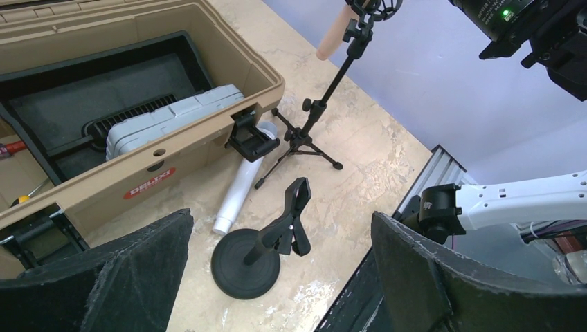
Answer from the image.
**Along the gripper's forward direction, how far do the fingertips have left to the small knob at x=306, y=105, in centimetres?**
32.6 centimetres.

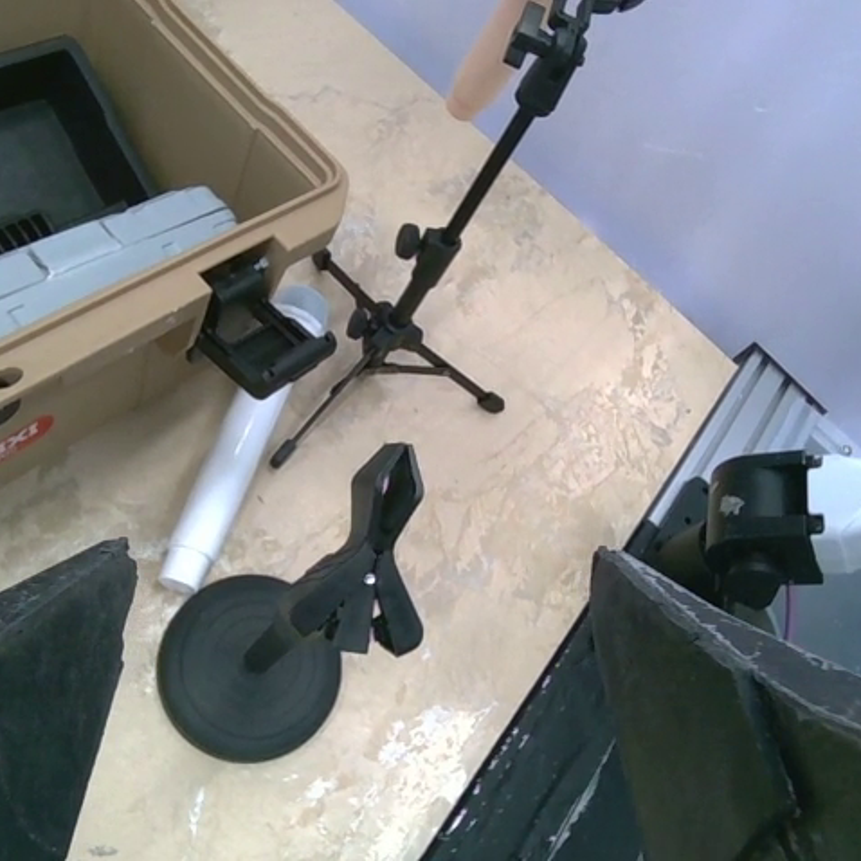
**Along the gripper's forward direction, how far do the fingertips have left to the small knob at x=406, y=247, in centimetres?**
33.5 centimetres.

